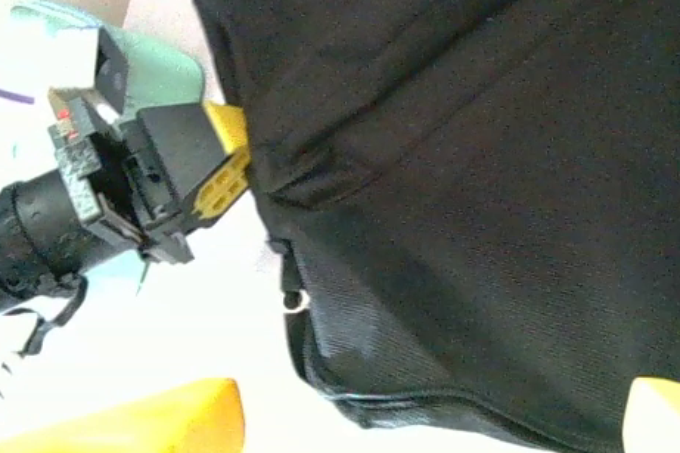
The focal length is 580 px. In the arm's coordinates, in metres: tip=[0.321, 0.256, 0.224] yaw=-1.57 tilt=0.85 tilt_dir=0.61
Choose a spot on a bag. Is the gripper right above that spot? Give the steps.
Bag: pixel (568, 96)
Going straight down, the gripper lands at: (622, 364)
Gap right in the image: about -0.023 m
Gap up in the image: about 0.104 m
Image right, in the arm's axes = (cos(yaw), sin(yaw)) = (cos(-1.57), sin(-1.57)) = (0.001, -1.000)
Image up, in the arm's axes = (-sin(yaw), cos(yaw)) = (1.000, 0.001)
Move = gap right * image right + gap up * image up = -0.023 * (0.001, -1.000) + 0.104 * (1.000, 0.001) = (0.104, 0.023) m
Goal = tip + move = (0.321, 0.256) + (0.104, 0.023) = (0.425, 0.279) m
Distance to move = sqrt(0.104^2 + 0.023^2) = 0.107 m
Lined up (within 0.02 m)? 0.107 >= 0.02, so no
